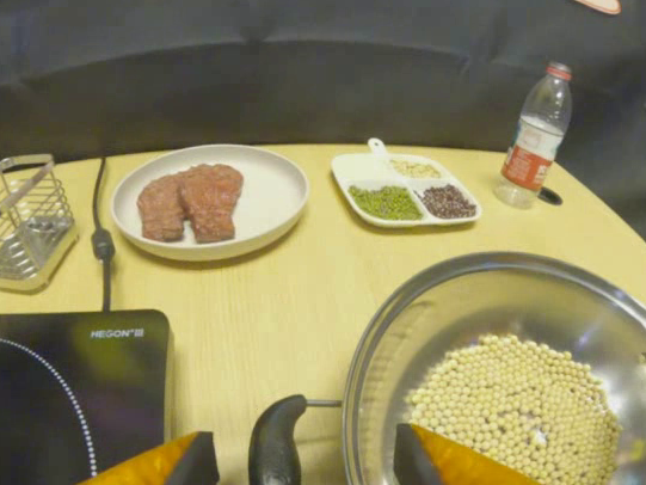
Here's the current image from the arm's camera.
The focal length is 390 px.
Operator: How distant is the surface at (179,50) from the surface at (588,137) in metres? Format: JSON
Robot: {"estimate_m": 0.793}
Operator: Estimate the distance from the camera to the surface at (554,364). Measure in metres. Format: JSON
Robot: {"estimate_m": 0.255}
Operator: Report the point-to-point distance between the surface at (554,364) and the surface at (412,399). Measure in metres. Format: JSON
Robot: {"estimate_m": 0.133}
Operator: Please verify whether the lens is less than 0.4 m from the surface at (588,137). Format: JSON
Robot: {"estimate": false}
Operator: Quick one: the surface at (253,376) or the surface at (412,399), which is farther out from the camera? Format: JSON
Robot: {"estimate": "surface at (253,376)"}
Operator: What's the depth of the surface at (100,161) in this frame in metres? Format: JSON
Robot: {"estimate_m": 0.498}
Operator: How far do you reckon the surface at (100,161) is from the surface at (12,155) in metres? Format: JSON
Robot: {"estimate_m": 0.168}
